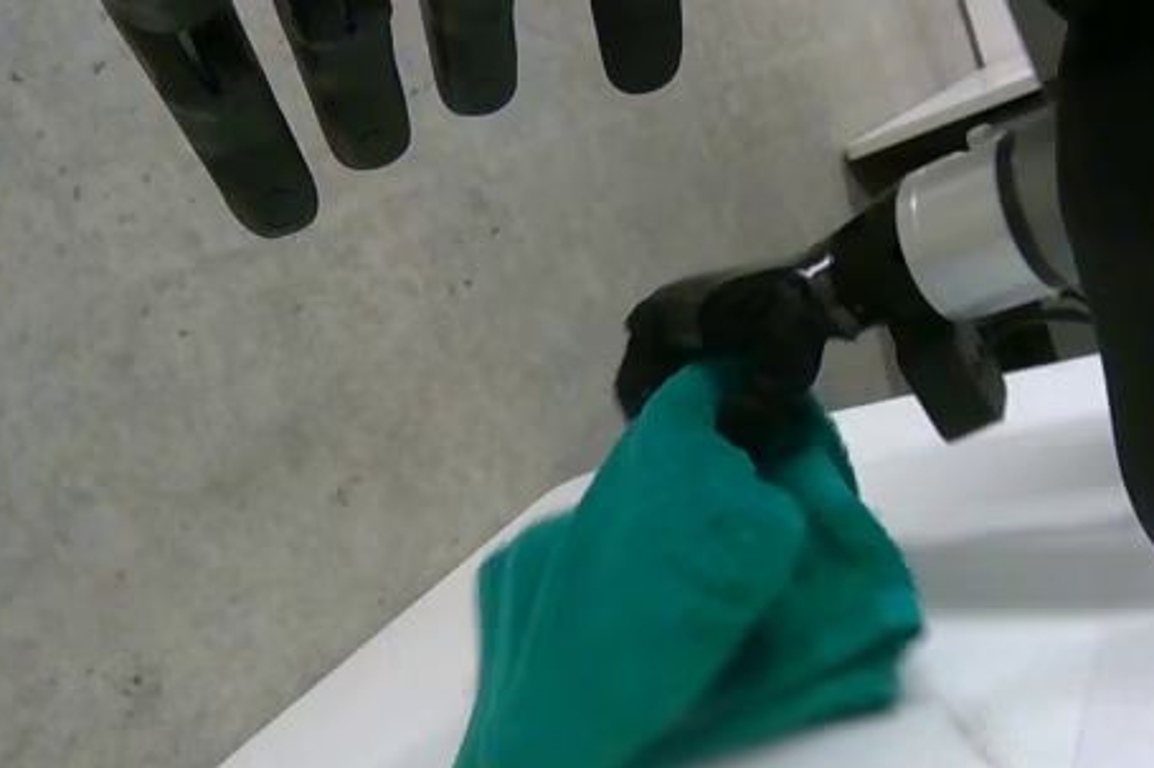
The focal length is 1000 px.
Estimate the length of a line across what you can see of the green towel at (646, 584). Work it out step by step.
Real size ≈ 13.5 cm
Opposite edges: (606, 463), (704, 756)
Size in the image = sqrt((704 - 606)^2 + (756 - 463)^2) = 309 px
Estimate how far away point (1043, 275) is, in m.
0.362
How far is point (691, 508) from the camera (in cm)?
38.2
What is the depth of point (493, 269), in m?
0.951
